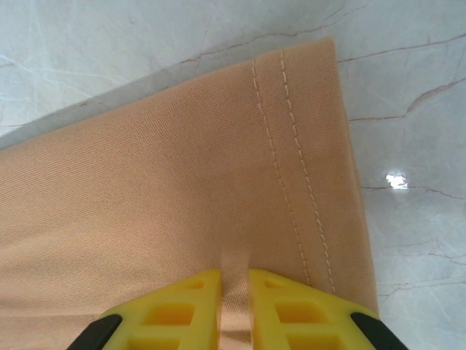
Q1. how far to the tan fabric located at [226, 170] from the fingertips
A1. 3.8 centimeters

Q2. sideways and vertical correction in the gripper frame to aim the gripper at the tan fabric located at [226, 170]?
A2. 0.3 centimeters left; 3.7 centimeters up

